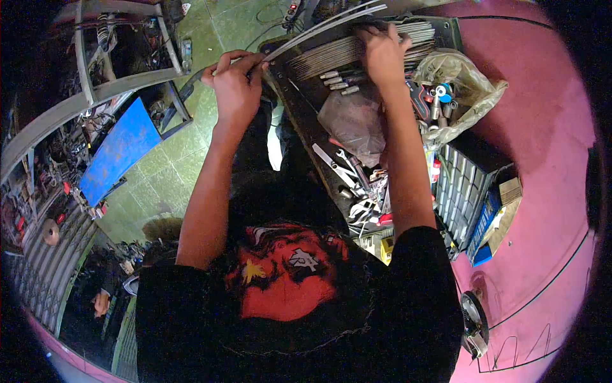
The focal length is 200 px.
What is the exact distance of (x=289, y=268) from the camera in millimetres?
246

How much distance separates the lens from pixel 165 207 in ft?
5.011

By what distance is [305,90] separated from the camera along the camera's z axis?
38.0 cm

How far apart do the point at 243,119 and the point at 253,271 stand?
0.731 ft

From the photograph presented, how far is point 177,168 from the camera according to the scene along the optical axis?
1.319 metres

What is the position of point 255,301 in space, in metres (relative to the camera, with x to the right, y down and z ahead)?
(-0.054, 0.130, 0.204)

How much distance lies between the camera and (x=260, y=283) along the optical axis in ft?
0.753

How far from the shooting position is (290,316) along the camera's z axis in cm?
18.2

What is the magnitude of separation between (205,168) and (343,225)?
1.044 ft

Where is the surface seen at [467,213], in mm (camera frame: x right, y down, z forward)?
(433, 55, 373)

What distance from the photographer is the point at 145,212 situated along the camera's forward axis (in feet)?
5.412

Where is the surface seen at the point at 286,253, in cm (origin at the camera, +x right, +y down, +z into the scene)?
(-2.0, 8.5, 26.6)

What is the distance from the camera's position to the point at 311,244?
29.3cm

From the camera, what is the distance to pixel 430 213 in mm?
279
